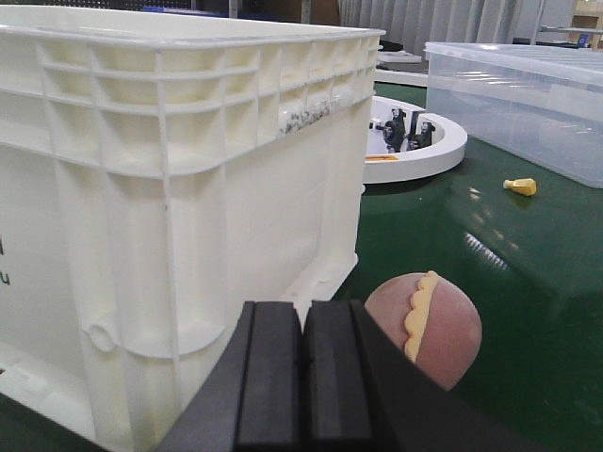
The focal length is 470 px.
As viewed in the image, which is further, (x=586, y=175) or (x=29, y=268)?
(x=586, y=175)

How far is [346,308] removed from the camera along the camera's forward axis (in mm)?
107

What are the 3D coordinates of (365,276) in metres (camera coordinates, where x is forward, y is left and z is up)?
(0.467, -0.065, -0.065)

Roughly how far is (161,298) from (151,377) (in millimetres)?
40

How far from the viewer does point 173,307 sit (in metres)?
0.210

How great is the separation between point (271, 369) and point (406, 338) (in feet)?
0.723

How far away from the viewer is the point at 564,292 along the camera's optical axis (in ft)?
1.502

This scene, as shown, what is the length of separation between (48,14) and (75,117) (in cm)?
42.5

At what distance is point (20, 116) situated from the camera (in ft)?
0.653

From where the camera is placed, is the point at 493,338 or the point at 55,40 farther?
the point at 493,338

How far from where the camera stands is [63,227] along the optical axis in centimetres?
21.1

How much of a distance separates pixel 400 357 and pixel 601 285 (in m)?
0.480

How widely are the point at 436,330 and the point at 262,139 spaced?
0.507 feet

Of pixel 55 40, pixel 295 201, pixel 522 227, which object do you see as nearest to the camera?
pixel 55 40

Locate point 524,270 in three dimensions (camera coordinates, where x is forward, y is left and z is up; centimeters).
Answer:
(49.3, -23.5, -6.2)

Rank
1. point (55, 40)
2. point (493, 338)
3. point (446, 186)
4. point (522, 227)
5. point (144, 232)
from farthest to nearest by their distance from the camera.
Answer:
point (446, 186) > point (522, 227) > point (493, 338) > point (144, 232) > point (55, 40)

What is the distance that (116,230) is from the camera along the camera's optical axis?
0.198 metres

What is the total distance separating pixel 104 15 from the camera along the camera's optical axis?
1.674 ft

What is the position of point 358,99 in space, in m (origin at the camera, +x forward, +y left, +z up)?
(0.369, -0.046, 0.088)

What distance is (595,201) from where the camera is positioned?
687 millimetres

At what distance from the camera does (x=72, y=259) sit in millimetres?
211

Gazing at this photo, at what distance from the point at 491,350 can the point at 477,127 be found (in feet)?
2.447
